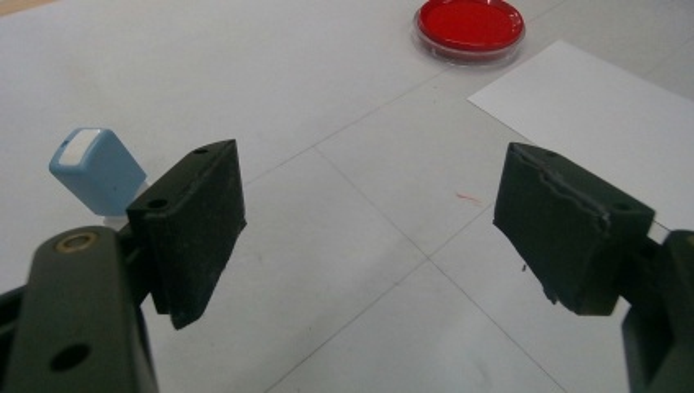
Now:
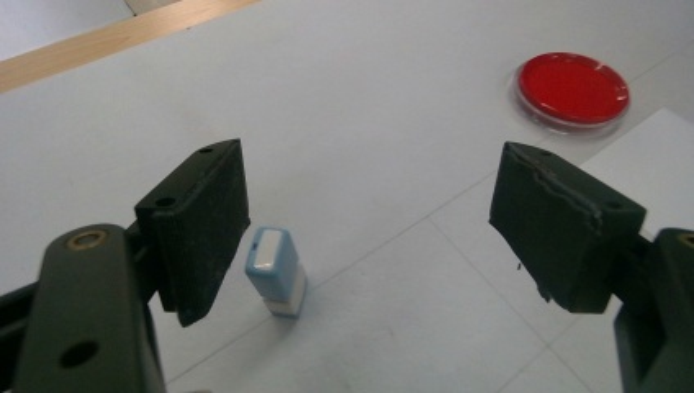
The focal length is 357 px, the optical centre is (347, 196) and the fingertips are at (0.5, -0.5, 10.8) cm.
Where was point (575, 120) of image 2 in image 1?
[474, 50]
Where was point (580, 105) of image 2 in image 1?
[478, 36]
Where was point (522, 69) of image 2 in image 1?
[421, 11]
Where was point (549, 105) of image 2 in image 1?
[449, 39]
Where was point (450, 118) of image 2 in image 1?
[349, 58]
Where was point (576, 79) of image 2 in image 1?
[473, 14]
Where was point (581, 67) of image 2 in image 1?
[477, 4]
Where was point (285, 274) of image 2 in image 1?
[102, 175]
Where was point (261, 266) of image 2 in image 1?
[66, 161]
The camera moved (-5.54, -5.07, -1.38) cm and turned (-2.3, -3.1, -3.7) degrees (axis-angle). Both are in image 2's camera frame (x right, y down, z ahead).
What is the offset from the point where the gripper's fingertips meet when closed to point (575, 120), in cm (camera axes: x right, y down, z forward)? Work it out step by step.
Same point in image 1: (474, 50)
Lens distortion: small
Corrected for the turn = (474, 50) rotated by (2.3, 3.1, 3.7) degrees = (509, 39)
Shift in y = 39 - 120 = -81 px
Pixels from centre = 39 - 196 = -157 px
Depth = (focal length * move down - pixels from centre * move ahead) / shift = (357 * (-5.07) - (-157) * (-1.38)) / (-81) = (-1809.99 - 216.66) / (-81) = -2026.65 / (-81) = 25.0 cm
Right of the camera ~ 16.1 cm
Down from the camera ~ -5.4 cm
Offset = (right, down, depth) - fingertips = (16.1, -5.4, 25.0) - (0.5, -0.5, 10.8) = (15.6, -4.9, 14.2) cm
Between the fingers? no
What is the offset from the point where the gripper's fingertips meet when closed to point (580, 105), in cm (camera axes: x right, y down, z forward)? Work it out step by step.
Same point in image 1: (478, 36)
Lens distortion: small
Corrected for the turn = (478, 36) rotated by (2.3, 3.1, 3.7) degrees = (514, 24)
Shift in y = 24 - 105 = -81 px
Pixels from centre = 24 - 196 = -172 px
Depth = (focal length * move down - pixels from centre * move ahead) / shift = (357 * (-5.07) - (-172) * (-1.38)) / (-81) = (-1809.99 - 237.36) / (-81) = -2047.35 / (-81) = 25.3 cm
Right of the camera ~ 16.7 cm
Down from the camera ~ -6.5 cm
Offset = (right, down, depth) - fingertips = (16.7, -6.5, 25.3) - (0.5, -0.5, 10.8) = (16.2, -6.0, 14.5) cm
Between the fingers? no
